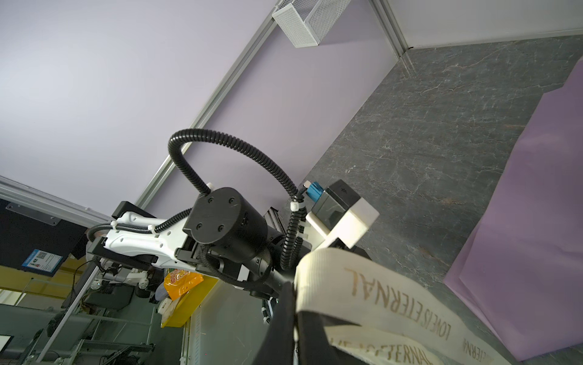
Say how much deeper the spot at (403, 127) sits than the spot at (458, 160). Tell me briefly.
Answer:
It's 137 millimeters deeper.
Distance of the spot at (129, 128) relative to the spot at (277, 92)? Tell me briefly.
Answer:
422 millimeters
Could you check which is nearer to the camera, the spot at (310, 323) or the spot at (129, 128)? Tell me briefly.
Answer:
Looks like the spot at (310, 323).
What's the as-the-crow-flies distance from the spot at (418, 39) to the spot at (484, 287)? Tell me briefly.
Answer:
roughly 688 millimeters
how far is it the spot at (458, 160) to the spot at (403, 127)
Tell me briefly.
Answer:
Approximately 169 millimeters.
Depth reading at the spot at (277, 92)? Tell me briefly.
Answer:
Roughly 652 millimeters from the viewpoint.
